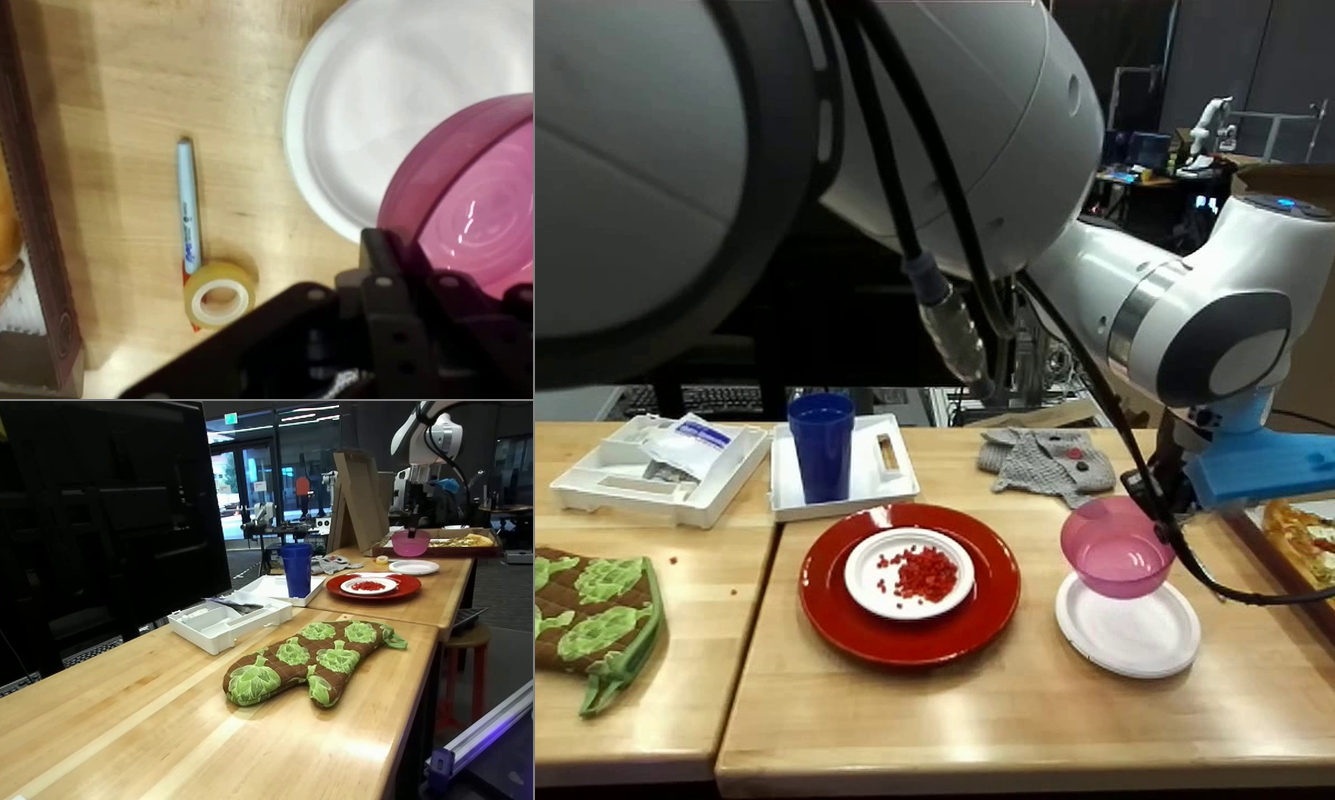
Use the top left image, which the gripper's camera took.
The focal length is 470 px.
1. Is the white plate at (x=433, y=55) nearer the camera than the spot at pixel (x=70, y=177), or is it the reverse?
white plate at (x=433, y=55)
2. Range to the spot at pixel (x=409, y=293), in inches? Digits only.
4.7
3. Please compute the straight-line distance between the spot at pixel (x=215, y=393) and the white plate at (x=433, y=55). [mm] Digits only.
205
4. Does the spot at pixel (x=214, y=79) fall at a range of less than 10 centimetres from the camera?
No.
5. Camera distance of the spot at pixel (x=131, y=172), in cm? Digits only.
29.3
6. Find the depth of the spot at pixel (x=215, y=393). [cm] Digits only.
8.7
